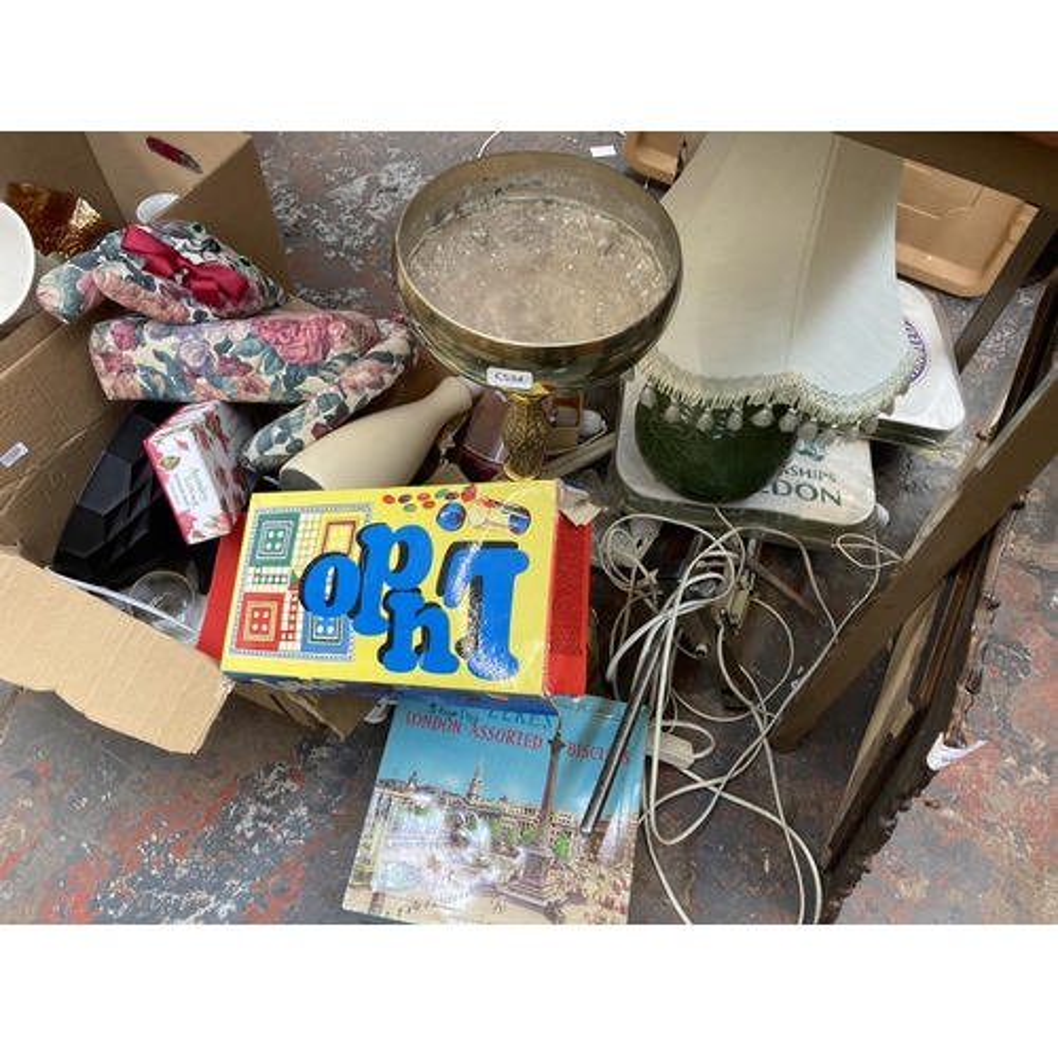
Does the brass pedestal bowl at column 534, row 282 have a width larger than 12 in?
No.

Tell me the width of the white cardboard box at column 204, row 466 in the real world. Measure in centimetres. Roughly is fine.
My estimate is 7 cm.

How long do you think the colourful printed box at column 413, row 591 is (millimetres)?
I make the colourful printed box at column 413, row 591 about 260 mm.

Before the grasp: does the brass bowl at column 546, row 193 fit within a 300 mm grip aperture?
Yes.

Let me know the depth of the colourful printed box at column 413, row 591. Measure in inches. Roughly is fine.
Approximately 34 in.

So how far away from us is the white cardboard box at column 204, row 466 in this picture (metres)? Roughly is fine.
The depth is 0.93 m.

